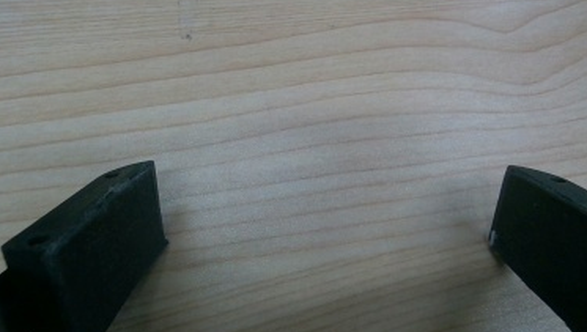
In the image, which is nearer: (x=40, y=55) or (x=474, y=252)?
(x=474, y=252)

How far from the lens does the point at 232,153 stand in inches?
4.35

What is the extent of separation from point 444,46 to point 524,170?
69 millimetres

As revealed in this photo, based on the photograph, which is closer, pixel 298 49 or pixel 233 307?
pixel 233 307

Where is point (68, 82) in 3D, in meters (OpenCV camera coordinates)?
(-0.080, -0.030, 0.121)

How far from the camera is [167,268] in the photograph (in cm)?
9.6

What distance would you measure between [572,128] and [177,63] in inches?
5.53

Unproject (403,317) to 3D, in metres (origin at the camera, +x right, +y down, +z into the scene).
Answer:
(0.029, 0.040, 0.091)

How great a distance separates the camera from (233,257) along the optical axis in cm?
9.7

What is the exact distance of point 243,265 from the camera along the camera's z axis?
0.315 feet

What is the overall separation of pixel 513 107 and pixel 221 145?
0.334 ft

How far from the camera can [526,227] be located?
0.250 feet

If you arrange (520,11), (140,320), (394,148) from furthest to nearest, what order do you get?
(520,11) → (394,148) → (140,320)

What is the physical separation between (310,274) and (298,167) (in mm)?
33

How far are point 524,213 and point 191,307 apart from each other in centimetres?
8.6

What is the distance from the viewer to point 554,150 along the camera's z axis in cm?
11.2

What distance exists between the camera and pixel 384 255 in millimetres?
97

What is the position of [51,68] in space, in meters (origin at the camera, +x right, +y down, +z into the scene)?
(-0.088, -0.036, 0.124)

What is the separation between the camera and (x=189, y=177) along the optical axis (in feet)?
0.35

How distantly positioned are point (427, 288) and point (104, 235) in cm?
8.1

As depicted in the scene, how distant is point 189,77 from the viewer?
4.83 inches

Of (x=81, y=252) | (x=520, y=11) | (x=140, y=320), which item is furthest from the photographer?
(x=520, y=11)

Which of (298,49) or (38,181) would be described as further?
(298,49)
